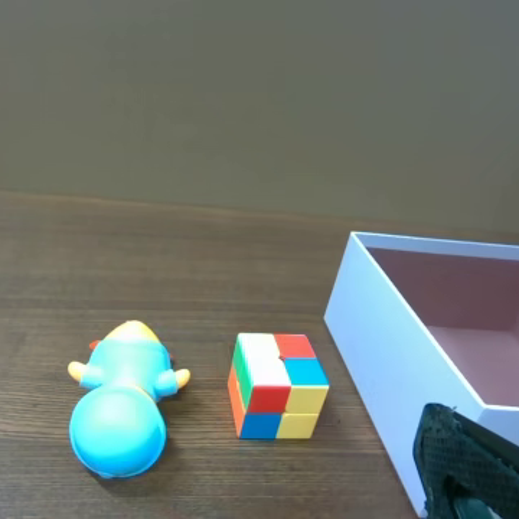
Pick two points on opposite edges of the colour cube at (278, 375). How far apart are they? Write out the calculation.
Real size ≈ 6.6 cm
Endpoints: (278, 335), (278, 437)
Size in the image = 437 − 335 = 102 px
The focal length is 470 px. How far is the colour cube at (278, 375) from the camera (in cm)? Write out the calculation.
Distance = focal length × real size / size in the image = 470 × 6.6 / 102 = 30.4 cm
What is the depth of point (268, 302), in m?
0.448
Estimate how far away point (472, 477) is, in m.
0.076
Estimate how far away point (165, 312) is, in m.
0.415
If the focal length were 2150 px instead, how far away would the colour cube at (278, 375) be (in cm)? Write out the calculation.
Distance = focal length × real size / size in the image = 2150 × 6.6 / 102 = 139.1 cm
